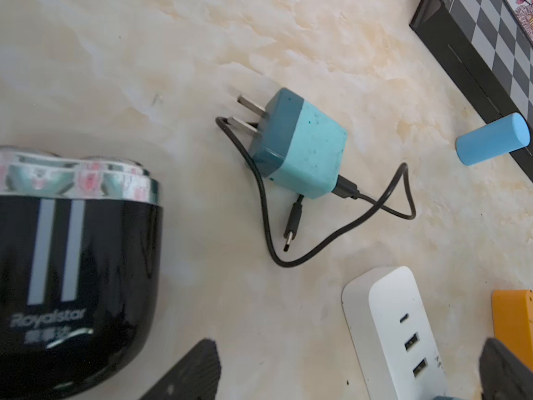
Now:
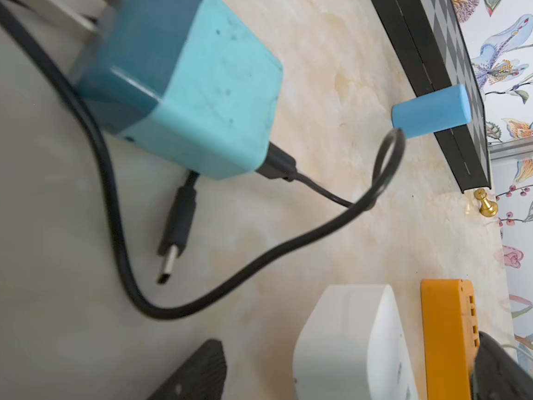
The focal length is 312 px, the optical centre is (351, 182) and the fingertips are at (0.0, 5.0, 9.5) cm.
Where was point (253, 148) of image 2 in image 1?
[328, 179]
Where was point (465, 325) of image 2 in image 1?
out of view
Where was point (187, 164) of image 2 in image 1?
[297, 191]
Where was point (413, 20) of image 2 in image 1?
[471, 64]
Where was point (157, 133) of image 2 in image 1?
[283, 175]
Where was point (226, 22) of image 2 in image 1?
[313, 115]
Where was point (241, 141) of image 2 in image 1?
[322, 176]
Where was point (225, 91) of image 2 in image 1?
[313, 151]
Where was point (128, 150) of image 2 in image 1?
[271, 185]
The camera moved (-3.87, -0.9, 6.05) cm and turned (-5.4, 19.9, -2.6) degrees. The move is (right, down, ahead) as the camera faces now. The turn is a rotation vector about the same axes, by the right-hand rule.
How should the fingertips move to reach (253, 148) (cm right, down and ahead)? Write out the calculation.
Same point in image 1: (328, 179)
Lens distortion: small
With the camera's turn undone = (328, 179) rotated by (5.4, -19.9, 2.6) degrees = (212, 144)
Disparity in x = 212 − 253 = -41 px
Pixels from centre = 212 − 351 = -139 px
Depth = (focal length × move right − pixels from centre × move ahead) ÷ disparity = (312 × (-3.87) − (-139) × 6.05) ÷ (-41) = (-1207.44 − (-840.95)) ÷ (-41) = -366.49 ÷ (-41) = 8.9 cm
Right of the camera = (x − centre x) × depth ÷ focal length = (253 − 351) × 8.9 ÷ 312 = -2.8 cm
Down from the camera = (y − centre y) × depth ÷ focal length = (148 − 182) × 8.9 ÷ 312 = -1.0 cm
From the fingertips = (right, down, depth) − fingertips = (-2.8, -1.0, 8.9) − (0.0, 5.0, 9.5) = (-2.8, -6.0, -0.6) cm
Would closing now pinch that exact spot? no
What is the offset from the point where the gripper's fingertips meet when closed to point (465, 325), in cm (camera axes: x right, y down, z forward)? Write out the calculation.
Same point in image 1: out of view, so can't triangulate
Estimated depth ≈ 23.5 cm
Right of the camera ≈ 8.6 cm
Down from the camera ≈ 10.2 cm
From the fingertips = (right, down, depth) − fingertips = (8.6, 10.2, 23.5) − (0.0, 5.0, 9.5) = (8.6, 5.2, 14.0) cm
Would closing now pinch that exact spot? no
